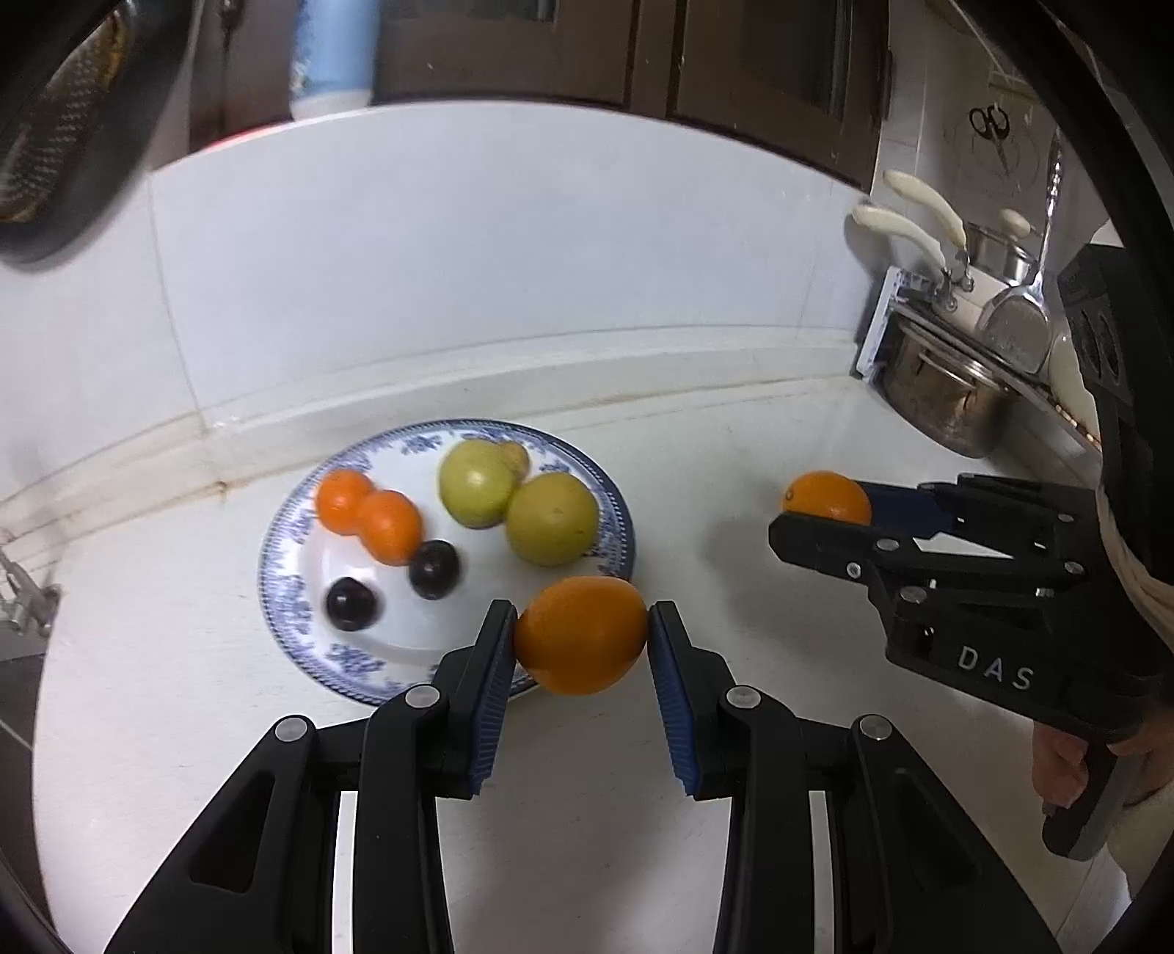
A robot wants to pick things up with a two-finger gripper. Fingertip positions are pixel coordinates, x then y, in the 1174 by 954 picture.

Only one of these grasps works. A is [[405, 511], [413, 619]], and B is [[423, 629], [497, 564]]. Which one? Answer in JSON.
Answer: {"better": "A", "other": "slips"}

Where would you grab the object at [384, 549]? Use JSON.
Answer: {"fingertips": [[380, 589], [445, 528]]}

